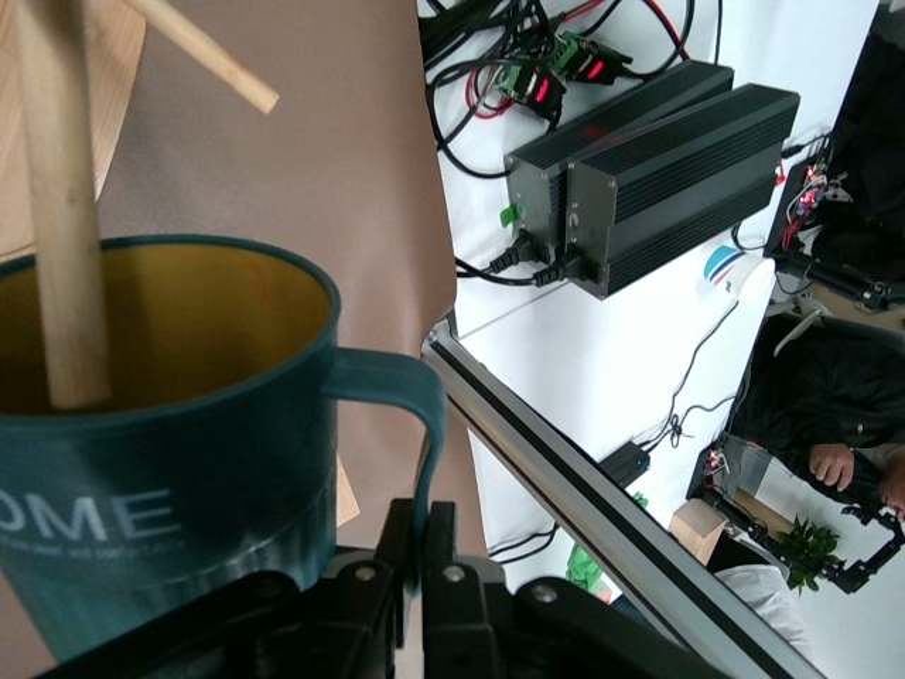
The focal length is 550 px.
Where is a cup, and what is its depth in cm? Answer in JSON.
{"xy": [743, 275], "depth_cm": 73.5}
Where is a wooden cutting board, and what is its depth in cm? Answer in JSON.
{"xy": [115, 28], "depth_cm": 28.3}
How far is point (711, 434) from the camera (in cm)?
125.2
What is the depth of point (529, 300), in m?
0.628
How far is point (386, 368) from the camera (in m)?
0.130
